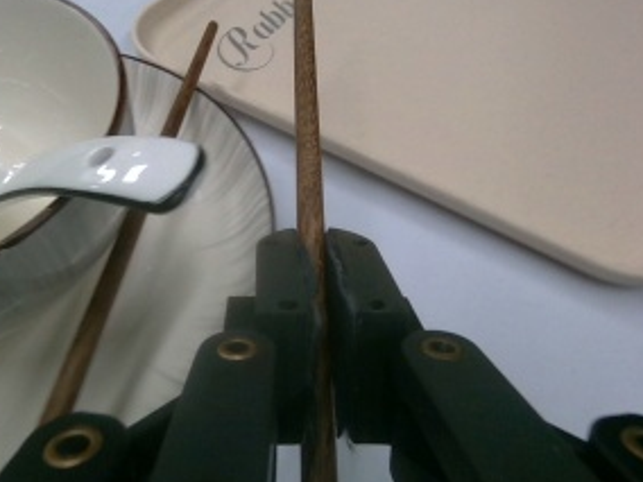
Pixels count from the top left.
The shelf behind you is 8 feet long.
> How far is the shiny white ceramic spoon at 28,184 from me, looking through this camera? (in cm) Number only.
9.8
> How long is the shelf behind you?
The shelf behind you is 8 feet long.
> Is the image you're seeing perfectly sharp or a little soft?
A little soft
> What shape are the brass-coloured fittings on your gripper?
Round, like rings
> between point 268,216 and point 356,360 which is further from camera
point 268,216
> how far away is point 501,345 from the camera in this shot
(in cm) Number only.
18.0
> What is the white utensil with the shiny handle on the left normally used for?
It is normally used for eating soup or other liquid foods.
